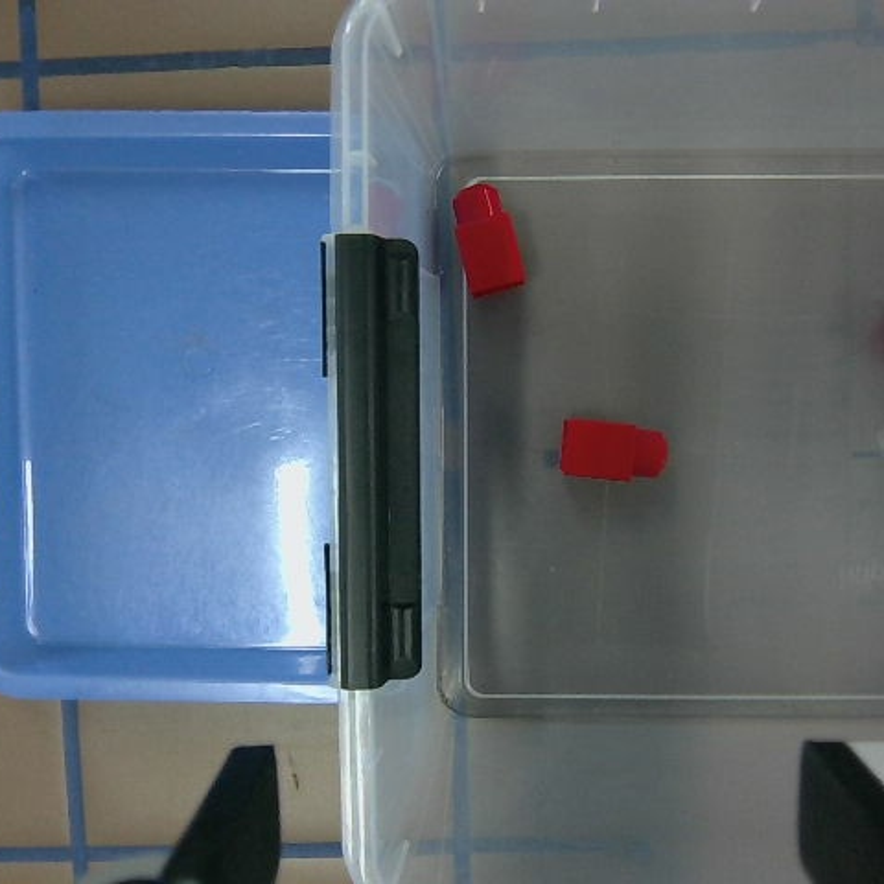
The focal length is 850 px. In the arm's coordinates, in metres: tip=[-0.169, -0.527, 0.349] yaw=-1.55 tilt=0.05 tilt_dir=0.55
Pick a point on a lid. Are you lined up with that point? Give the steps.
Lid: at (144, 465)
Going straight down, the gripper lands at: (513, 504)
Gap right in the image ≈ -0.221 m
Gap up in the image ≈ 0.025 m
Image right, in the arm's axes = (cos(yaw), sin(yaw)) = (cos(-1.55), sin(-1.55)) = (0.021, -1.000)
Image up, in the arm's axes = (-sin(yaw), cos(yaw)) = (1.000, 0.021)
Move = gap right × image right + gap up × image up = -0.221 × (0.021, -1.000) + 0.025 × (1.000, 0.021) = (0.020, 0.222) m
Goal = tip + move = (-0.169, -0.527) + (0.020, 0.222) = (-0.149, -0.305) m
Distance to move = √(0.020² + 0.222²) = 0.223 m
Lined up (within 0.02 m)? 0.223 ≥ 0.02, so no
